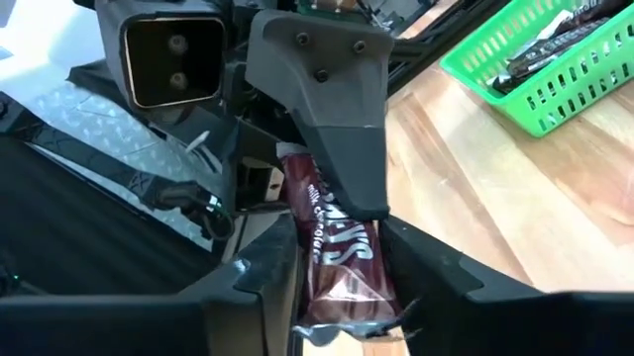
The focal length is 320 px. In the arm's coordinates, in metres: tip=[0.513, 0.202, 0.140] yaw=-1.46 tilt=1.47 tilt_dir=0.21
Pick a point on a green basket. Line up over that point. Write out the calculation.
Green basket: at (571, 83)
Where the gripper would land: (345, 229)
Offset right in the image ≈ 0.127 m
Offset up in the image ≈ 0.126 m
Image right, in the arm's axes = (cos(yaw), sin(yaw)) = (cos(-1.46), sin(-1.46)) = (0.111, -0.994)
Image up, in the arm's axes = (-sin(yaw), cos(yaw)) = (0.994, 0.111)
Move = offset right × image right + offset up × image up = 0.127 × (0.111, -0.994) + 0.126 × (0.994, 0.111) = (0.139, -0.112) m
New position = tip + move = (0.513, 0.202) + (0.139, -0.112) = (0.652, 0.090) m
Distance to move = √(0.139² + (-0.112)²) = 0.179 m
Lined up already (within 0.02 m)? 0.179 ≥ 0.02, so no
